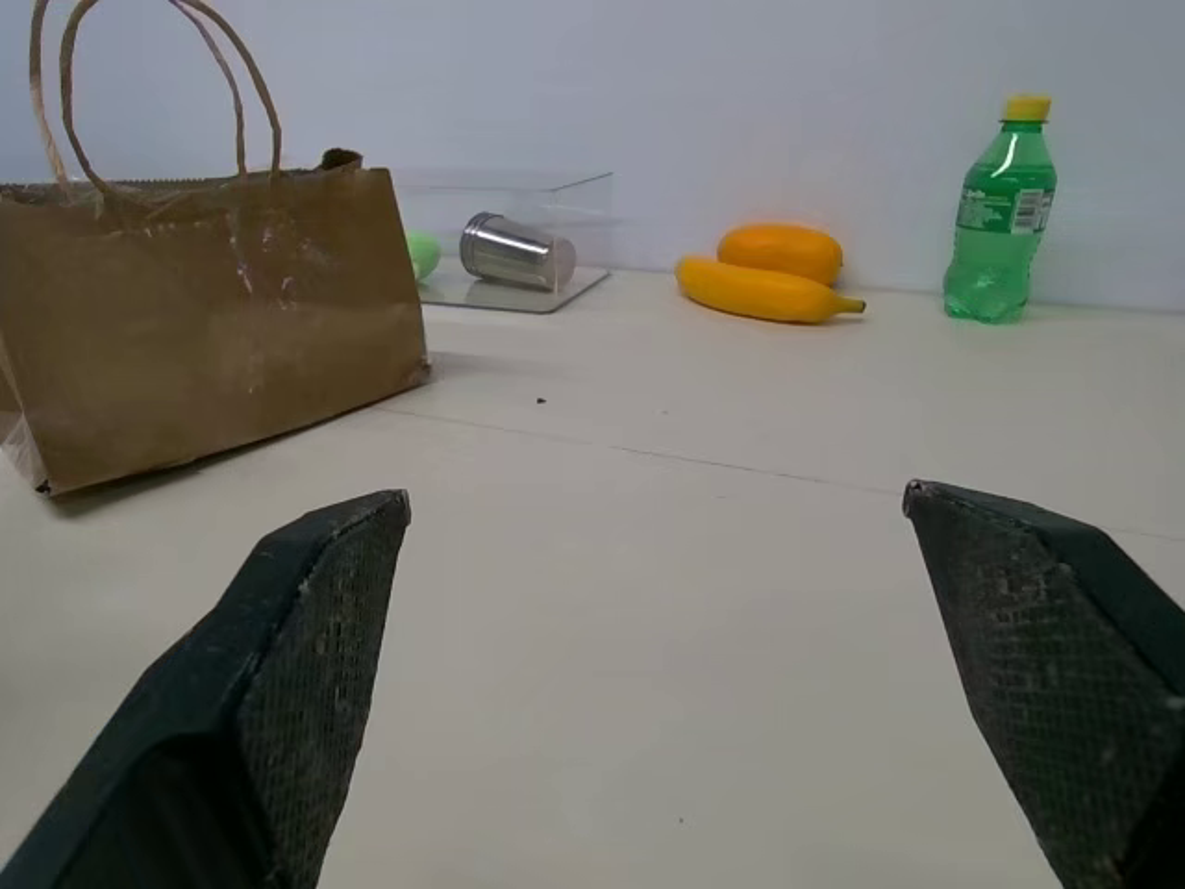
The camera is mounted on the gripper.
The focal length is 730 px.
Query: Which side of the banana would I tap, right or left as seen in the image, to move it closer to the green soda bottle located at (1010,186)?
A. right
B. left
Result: B
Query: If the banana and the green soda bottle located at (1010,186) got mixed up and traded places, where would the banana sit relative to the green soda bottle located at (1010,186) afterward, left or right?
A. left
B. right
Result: B
